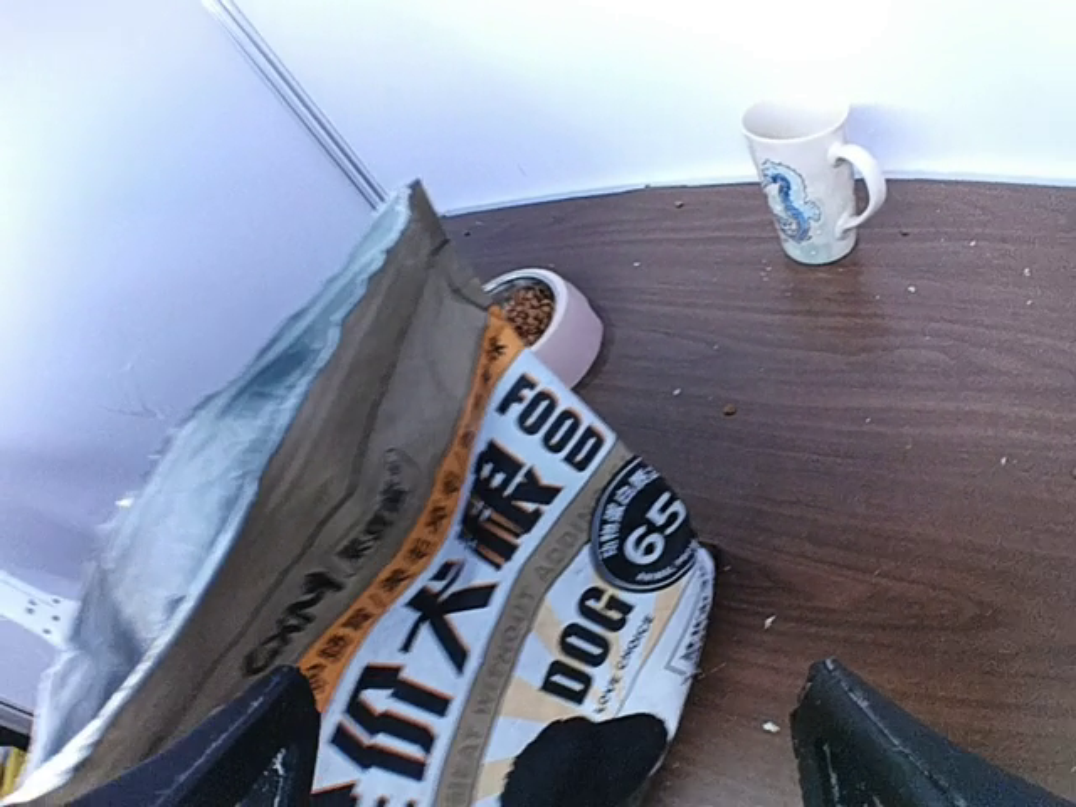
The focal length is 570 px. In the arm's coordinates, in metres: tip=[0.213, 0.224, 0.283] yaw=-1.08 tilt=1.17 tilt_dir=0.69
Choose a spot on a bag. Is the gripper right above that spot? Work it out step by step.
Bag: at (394, 513)
Where the gripper would land: (760, 758)
Gap right in the picture ~ -0.059 m
Gap up in the picture ~ 0.062 m
Picture right, in the arm's axes = (cos(yaw), sin(yaw)) = (cos(-1.08), sin(-1.08)) = (0.471, -0.882)
Picture up, in the arm's axes = (-sin(yaw), cos(yaw)) = (0.882, 0.471)
Move = gap right * picture right + gap up * picture up = -0.059 * (0.471, -0.882) + 0.062 * (0.882, 0.471) = (0.027, 0.081) m
Target = tip + move = (0.213, 0.224) + (0.027, 0.081) = (0.240, 0.305) m
Distance to move = sqrt(0.027**2 + 0.081**2) = 0.085 m
Lined up (within 0.02 m)? 0.085 >= 0.02, so no
